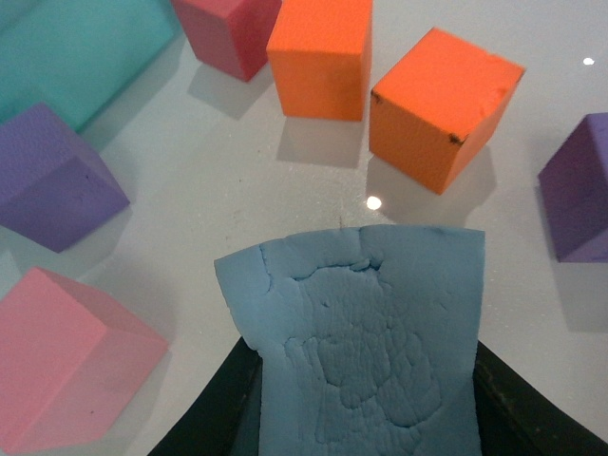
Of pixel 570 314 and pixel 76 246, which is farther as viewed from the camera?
pixel 76 246

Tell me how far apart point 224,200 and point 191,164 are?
0.045 metres

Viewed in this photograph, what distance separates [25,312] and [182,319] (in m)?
0.084

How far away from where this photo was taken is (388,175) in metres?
0.260

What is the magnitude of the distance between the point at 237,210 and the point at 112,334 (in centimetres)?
11.8

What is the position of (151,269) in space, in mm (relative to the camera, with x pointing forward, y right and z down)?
(258, -105, 25)

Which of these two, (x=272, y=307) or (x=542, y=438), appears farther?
(x=272, y=307)

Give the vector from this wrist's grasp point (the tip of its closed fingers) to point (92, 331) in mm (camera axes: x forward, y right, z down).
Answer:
(75, -107, 23)

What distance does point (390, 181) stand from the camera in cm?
25.8

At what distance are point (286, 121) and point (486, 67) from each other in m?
0.145

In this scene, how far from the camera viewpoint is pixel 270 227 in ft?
0.849

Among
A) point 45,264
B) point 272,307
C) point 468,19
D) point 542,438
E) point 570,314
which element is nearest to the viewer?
point 542,438

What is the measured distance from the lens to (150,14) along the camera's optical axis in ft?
1.035

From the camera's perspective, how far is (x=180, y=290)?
249mm

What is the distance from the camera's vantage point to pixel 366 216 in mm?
251

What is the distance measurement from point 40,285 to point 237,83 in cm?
21.6

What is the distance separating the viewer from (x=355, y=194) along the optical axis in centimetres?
25.9

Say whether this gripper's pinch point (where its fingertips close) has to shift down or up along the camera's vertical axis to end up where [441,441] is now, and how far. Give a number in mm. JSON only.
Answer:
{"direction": "down", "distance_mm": 18}

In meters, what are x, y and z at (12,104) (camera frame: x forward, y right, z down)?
(0.261, -0.203, -0.089)

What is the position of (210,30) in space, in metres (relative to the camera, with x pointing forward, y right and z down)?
(0.289, -0.072, -0.155)

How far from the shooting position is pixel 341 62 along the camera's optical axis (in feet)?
0.761

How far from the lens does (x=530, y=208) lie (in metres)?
0.235

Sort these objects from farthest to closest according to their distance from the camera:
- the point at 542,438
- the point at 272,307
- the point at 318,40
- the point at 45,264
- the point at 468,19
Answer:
the point at 468,19, the point at 45,264, the point at 318,40, the point at 272,307, the point at 542,438

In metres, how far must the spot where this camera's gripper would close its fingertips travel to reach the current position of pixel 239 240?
0.167

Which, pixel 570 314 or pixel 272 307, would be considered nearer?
pixel 272 307

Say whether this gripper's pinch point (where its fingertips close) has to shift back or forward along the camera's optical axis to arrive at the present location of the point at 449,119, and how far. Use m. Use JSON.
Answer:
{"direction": "forward", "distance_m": 0.095}

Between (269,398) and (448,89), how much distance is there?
0.187m
